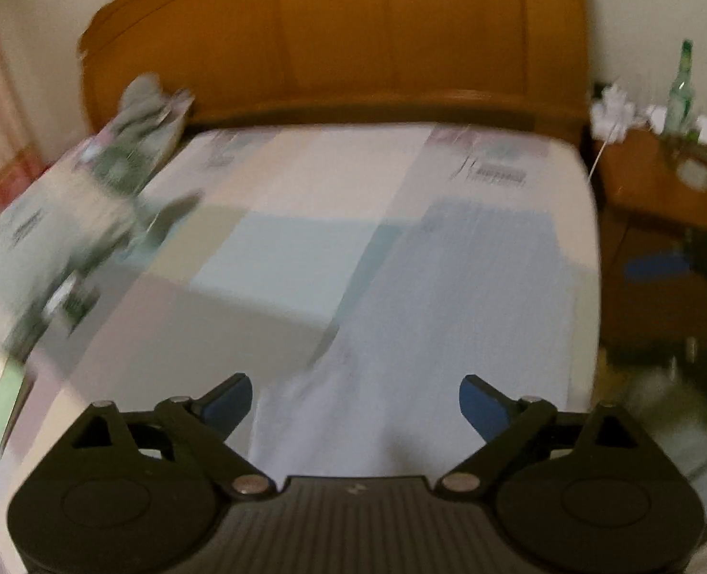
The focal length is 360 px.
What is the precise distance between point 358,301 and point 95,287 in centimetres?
51.5

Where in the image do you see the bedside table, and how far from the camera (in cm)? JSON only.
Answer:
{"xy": [647, 187], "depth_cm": 41.5}

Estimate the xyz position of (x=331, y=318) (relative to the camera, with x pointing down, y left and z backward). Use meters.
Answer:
(0.035, 0.024, -0.400)

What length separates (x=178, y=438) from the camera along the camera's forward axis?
0.074m

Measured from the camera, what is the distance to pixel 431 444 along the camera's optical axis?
283 millimetres

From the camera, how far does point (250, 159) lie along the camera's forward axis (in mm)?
736

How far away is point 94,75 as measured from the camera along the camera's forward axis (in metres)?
1.007

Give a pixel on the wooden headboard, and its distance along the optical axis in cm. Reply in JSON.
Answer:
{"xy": [360, 44], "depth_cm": 62.4}

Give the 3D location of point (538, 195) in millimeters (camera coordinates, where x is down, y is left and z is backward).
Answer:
(-138, -274, -473)

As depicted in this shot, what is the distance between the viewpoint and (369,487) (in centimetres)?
6.0

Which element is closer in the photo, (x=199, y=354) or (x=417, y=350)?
(x=417, y=350)

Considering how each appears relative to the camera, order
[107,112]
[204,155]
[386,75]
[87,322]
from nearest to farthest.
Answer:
[87,322] < [386,75] < [204,155] < [107,112]

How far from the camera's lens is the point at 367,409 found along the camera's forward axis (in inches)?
12.46

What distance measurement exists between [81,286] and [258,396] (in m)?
0.424

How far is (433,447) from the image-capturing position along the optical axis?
0.281 meters

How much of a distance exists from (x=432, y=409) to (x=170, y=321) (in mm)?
364

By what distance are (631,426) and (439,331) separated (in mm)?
287

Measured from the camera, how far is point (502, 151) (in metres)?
0.567

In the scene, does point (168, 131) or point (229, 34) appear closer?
point (229, 34)
